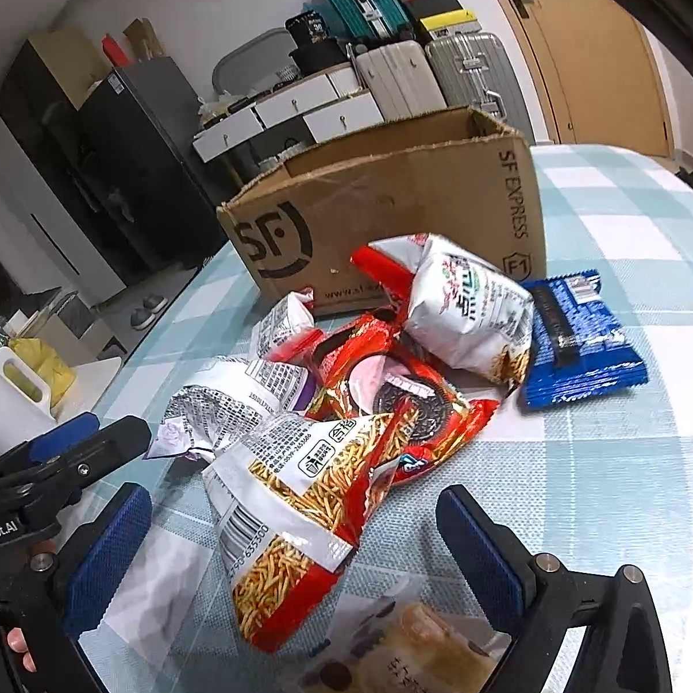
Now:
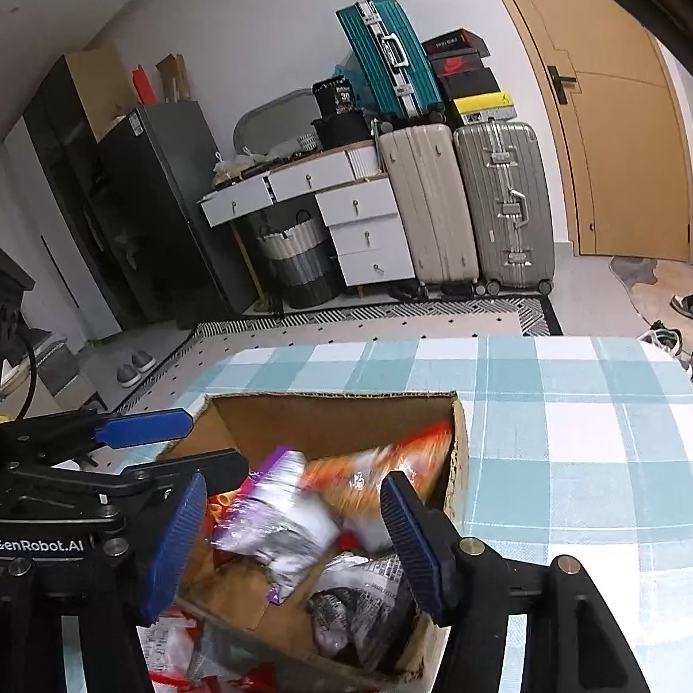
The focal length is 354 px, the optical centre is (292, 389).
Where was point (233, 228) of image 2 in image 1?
[225, 161]
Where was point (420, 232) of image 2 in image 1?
hidden
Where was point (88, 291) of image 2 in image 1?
[86, 257]
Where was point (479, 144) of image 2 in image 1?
[450, 54]
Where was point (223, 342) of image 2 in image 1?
hidden
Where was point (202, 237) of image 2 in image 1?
[196, 175]
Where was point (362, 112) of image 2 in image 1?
[335, 39]
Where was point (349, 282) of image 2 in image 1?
hidden
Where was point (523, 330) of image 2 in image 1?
hidden
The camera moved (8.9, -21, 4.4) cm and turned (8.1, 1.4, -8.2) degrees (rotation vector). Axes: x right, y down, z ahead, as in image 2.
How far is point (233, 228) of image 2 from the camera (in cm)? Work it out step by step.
Match in image 1: (225, 161)
Lens distortion: too large to triangulate
Depth by eye ~ 204.4 cm
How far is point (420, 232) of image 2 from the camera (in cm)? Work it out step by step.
Match in image 1: hidden, so can't triangulate
Depth by eye ~ 150.2 cm
